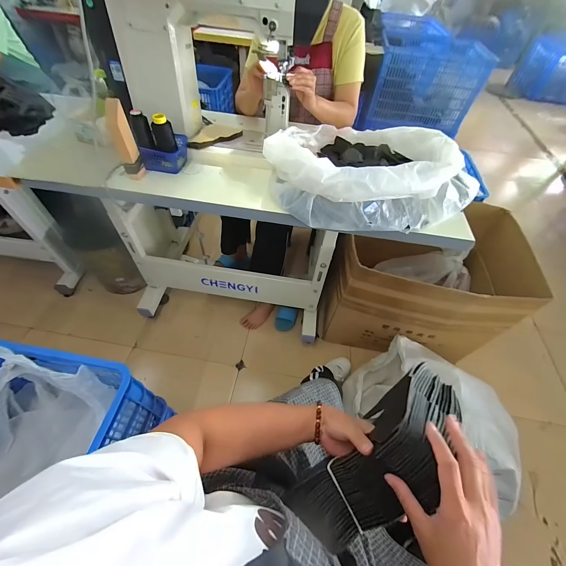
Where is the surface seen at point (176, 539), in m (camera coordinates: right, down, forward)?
(-0.068, 0.164, 0.171)

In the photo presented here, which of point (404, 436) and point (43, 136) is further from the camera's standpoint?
point (43, 136)

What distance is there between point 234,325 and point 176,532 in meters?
1.170

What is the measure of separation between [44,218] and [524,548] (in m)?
2.266

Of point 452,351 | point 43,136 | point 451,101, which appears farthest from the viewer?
point 451,101

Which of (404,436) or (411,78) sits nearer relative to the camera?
(404,436)

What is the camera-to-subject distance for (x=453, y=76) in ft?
5.641

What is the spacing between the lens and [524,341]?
1.325 metres

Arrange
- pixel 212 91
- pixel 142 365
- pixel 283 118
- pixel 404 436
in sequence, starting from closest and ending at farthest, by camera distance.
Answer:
pixel 404 436 < pixel 283 118 < pixel 142 365 < pixel 212 91

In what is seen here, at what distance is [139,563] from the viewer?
15.2 centimetres

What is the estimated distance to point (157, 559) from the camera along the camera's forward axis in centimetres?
15.8

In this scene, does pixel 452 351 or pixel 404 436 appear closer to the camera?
pixel 404 436

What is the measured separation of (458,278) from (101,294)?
1845 mm

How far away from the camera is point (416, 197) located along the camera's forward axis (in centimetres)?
64.8

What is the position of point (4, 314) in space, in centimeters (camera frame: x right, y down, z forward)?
(-118.3, 13.5, 114.2)

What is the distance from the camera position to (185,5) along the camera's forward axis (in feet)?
2.073

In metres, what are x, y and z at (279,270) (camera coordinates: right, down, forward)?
(-0.018, -0.058, 1.247)

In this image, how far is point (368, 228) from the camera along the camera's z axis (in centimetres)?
64.1

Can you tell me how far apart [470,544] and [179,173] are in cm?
88.8

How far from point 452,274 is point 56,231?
1.853 metres

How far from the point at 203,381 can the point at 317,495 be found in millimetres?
880

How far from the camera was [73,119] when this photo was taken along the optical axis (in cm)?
74.2

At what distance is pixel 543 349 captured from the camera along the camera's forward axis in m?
1.298
